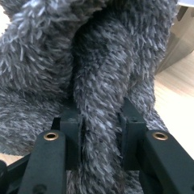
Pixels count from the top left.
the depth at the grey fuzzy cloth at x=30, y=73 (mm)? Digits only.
77
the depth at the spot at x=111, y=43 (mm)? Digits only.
80
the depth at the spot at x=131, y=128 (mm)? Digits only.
75
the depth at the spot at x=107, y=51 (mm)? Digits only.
81
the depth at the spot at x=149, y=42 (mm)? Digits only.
87
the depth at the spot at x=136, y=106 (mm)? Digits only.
100
